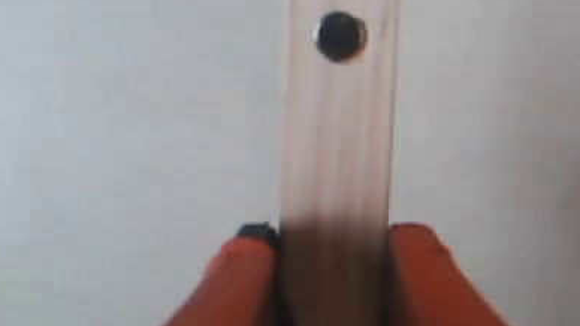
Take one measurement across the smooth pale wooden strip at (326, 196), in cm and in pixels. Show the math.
Physical size ~ 1.5 cm
Opposite edges: (282, 195), (388, 199)
Size in pixels = sqrt((388 - 282)**2 + (199 - 195)**2) = 106 px
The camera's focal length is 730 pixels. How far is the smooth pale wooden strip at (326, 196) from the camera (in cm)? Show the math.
Distance = focal length * physical size / size in pixels = 730 * 1.5 / 106 = 10.3 cm
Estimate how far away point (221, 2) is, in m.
0.177
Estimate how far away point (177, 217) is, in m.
0.184
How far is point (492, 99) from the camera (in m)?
0.173
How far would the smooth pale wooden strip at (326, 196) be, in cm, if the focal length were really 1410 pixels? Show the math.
Distance = focal length * physical size / size in pixels = 1410 * 1.5 / 106 = 20.0 cm
